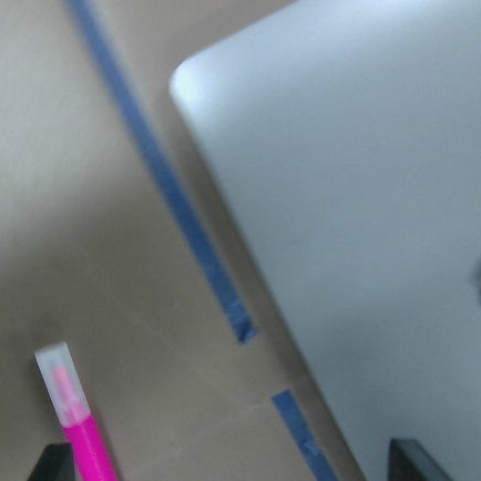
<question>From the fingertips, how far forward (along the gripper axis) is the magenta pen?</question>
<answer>That'd be 8.5 centimetres.</answer>
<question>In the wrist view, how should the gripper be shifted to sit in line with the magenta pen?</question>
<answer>That's 7.6 centimetres to the left and 0.3 centimetres up.</answer>
